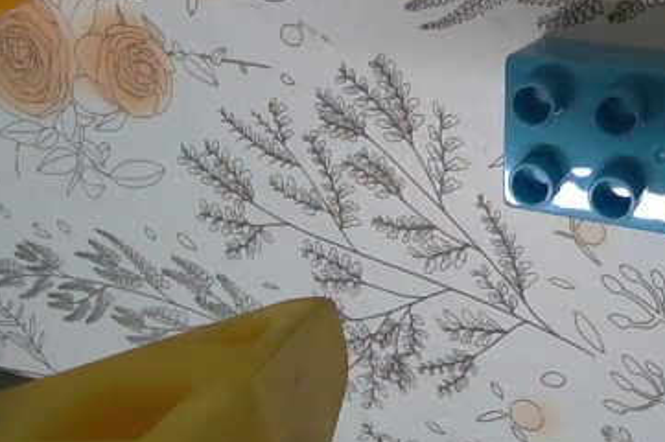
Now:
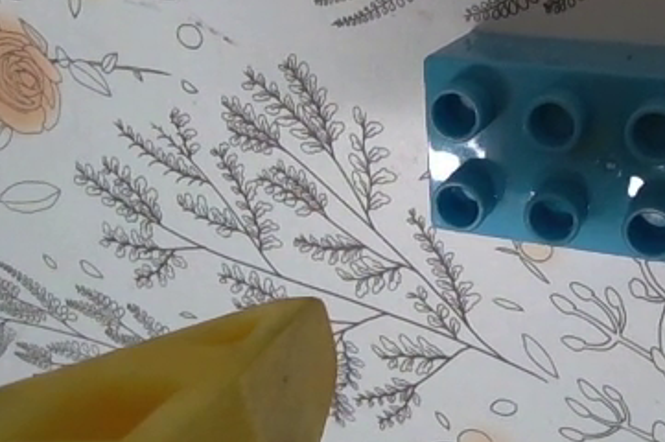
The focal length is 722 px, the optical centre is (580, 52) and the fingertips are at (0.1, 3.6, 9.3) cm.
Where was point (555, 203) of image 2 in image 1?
[615, 185]
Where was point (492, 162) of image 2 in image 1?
[561, 149]
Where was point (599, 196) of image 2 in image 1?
[653, 181]
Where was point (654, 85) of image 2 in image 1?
out of view
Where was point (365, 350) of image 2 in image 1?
[430, 323]
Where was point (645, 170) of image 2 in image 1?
out of view
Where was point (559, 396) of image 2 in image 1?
[604, 370]
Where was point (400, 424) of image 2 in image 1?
[457, 392]
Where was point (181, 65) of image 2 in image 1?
[282, 60]
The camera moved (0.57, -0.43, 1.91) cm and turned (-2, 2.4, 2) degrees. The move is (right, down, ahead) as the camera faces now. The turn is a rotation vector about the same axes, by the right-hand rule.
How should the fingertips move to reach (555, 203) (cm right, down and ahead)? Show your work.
Same point in image 1: (615, 185)
Lens distortion: small
With the camera's turn undone = (615, 185) rotated by (2, -2.4, -2) degrees = (589, 158)
Disparity in y = 158 - 203 = -45 px
Pixels from centre = 158 - 52 = 106 px
Depth = (focal length * move down - pixels from centre * move ahead) / disparity = (722 * (-0.43) - 106 * 1.91) / (-45) = (-310.46 - 202.46) / (-45) = -512.92 / (-45) = 11.4 cm
Right of the camera = (x - centre x) * depth / focal length = (555 - 580) * 11.4 / 722 = -0.4 cm
Down from the camera = (y - centre y) * depth / focal length = (203 - 52) * 11.4 / 722 = 2.4 cm
From the fingertips = (right, down, depth) - fingertips = (-0.4, 2.4, 11.4) - (0.1, 3.6, 9.3) = (-0.5, -1.2, 2.1) cm
Between the fingers? no
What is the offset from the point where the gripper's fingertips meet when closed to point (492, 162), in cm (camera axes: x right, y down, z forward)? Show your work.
Same point in image 1: (561, 149)
Lens distortion: small
With the camera's turn undone = (561, 149) rotated by (2, -2.4, -2) degrees = (534, 125)
Disparity in x = 534 - 492 = 42 px
Pixels from centre = 534 - 580 = -46 px
Depth = (focal length * move right - pixels from centre * move ahead) / disparity = (722 * 0.57 - (-46) * 1.91) / 42 = (411.54 - (-87.86)) / 42 = 499.4 / 42 = 11.9 cm
Right of the camera = (x - centre x) * depth / focal length = (492 - 580) * 11.9 / 722 = -1.5 cm
Down from the camera = (y - centre y) * depth / focal length = (162 - 52) * 11.9 / 722 = 1.8 cm
From the fingertips = (right, down, depth) - fingertips = (-1.5, 1.8, 11.9) - (0.1, 3.6, 9.3) = (-1.6, -1.8, 2.6) cm
Between the fingers? no
